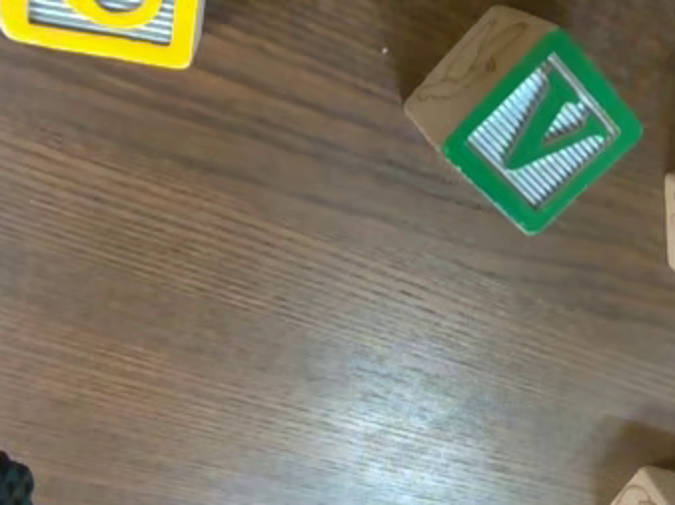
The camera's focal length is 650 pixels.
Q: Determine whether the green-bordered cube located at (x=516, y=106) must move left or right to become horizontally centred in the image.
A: left
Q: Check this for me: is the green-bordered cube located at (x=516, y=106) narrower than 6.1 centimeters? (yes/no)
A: yes
